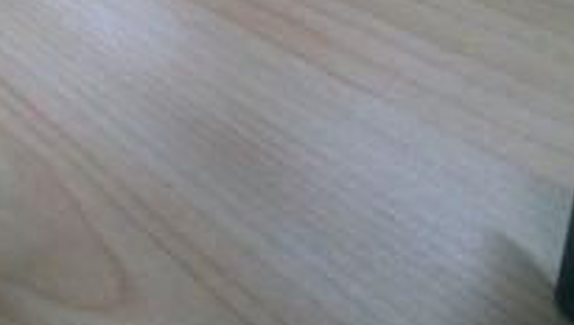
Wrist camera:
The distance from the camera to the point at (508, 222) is 90 mm.
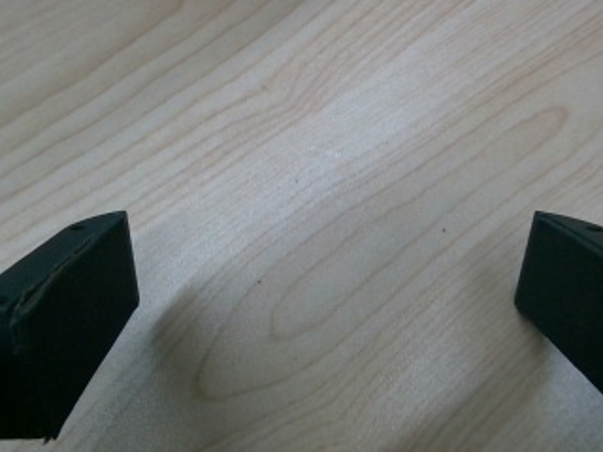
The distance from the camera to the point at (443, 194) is 137 mm.
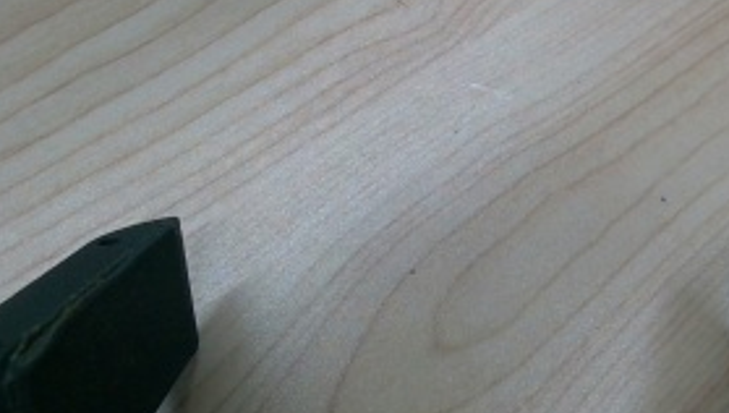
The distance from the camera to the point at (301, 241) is 130 mm.
